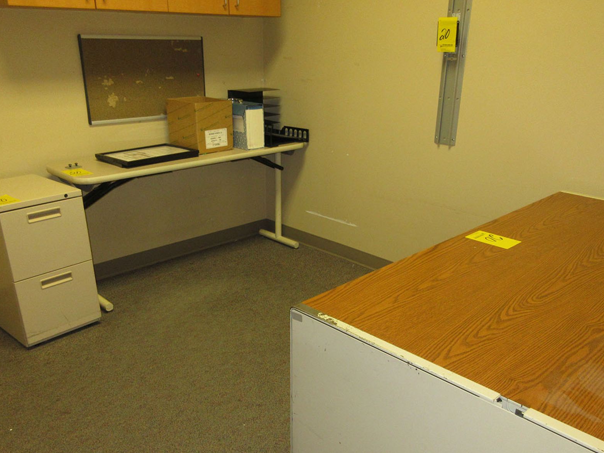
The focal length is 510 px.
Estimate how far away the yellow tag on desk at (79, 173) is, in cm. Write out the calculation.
Opposite edges: (65, 174), (91, 172)
Actual size ≈ 12.8 cm
Size in pixels = sqrt((91 - 65)^2 + (174 - 172)^2) = 26 px
Depth = focal length * actual size / size in pixels = 510 * 12.8 / 26 = 251.1 cm
